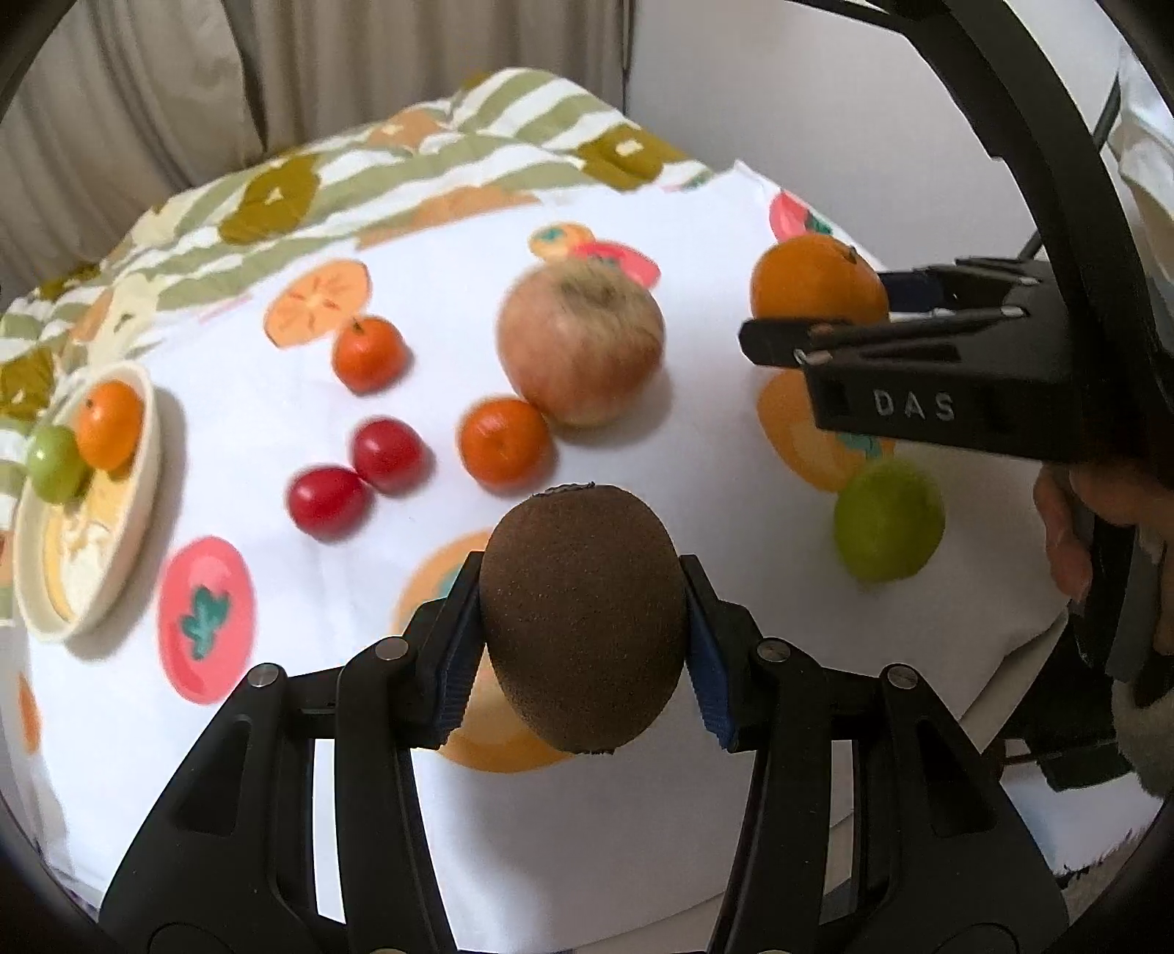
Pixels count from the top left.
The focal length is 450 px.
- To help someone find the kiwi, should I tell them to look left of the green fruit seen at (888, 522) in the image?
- yes
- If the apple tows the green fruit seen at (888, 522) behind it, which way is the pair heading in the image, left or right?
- left
